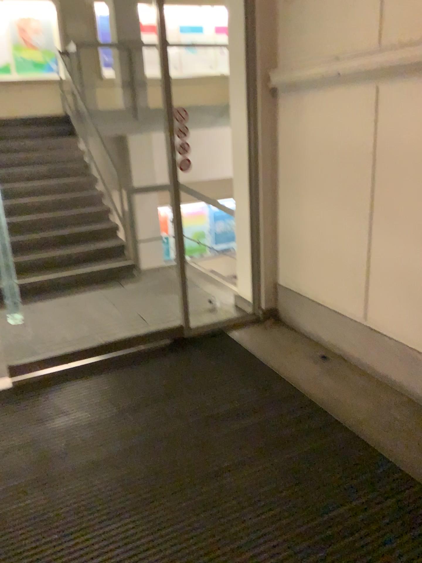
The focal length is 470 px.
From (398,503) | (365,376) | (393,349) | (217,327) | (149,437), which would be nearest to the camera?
(398,503)

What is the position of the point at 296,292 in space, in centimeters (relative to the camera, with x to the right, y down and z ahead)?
(65, 13, 353)

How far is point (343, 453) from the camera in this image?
7.38 feet

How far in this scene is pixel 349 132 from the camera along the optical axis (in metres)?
2.70

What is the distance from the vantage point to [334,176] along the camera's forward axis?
289 cm

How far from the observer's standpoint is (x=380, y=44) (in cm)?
235

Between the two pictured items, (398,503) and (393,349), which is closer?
(398,503)

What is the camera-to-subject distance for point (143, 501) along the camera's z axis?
2.04 meters

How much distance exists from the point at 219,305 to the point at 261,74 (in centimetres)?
189

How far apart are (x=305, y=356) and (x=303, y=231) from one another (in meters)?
0.87

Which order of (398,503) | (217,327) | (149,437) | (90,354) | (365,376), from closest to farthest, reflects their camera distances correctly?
(398,503)
(149,437)
(365,376)
(90,354)
(217,327)

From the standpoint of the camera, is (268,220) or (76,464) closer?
(76,464)

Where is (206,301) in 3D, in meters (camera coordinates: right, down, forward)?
(-0.03, 0.23, 4.19)

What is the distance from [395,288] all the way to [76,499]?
6.38ft

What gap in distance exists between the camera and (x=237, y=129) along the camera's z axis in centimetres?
345

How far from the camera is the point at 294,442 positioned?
7.70ft

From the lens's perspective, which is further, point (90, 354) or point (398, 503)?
point (90, 354)

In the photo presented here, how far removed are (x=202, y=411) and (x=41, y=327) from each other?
181 centimetres

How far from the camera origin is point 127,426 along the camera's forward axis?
257 centimetres

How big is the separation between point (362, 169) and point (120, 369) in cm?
201

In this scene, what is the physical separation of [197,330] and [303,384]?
1105 millimetres

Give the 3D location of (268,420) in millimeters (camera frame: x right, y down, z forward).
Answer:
(316, 787, 2541)

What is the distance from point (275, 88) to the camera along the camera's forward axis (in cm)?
327
